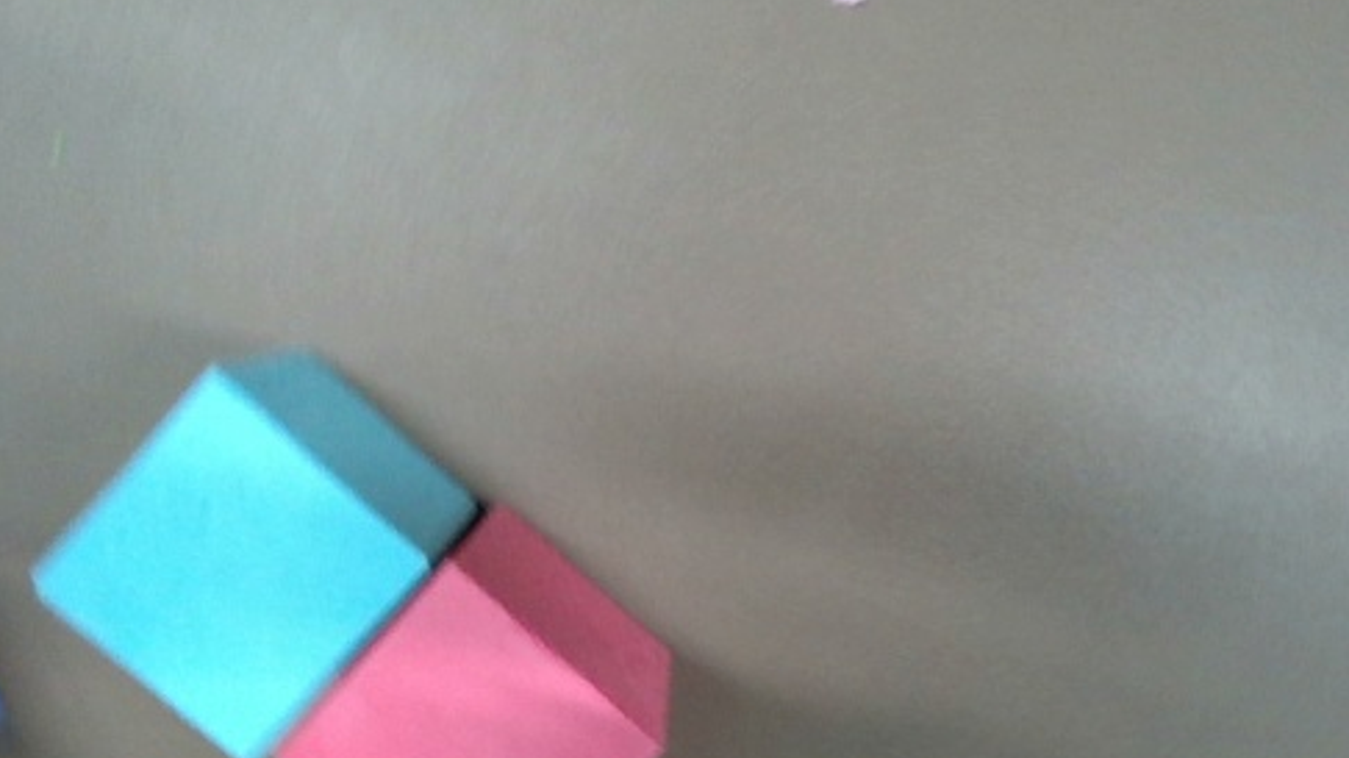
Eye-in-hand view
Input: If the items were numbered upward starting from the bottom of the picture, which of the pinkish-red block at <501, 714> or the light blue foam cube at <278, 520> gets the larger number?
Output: The light blue foam cube
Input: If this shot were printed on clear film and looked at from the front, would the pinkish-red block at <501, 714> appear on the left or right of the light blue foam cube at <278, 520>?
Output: Right
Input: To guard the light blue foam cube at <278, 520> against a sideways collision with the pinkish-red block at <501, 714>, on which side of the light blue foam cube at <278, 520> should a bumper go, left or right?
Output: Right
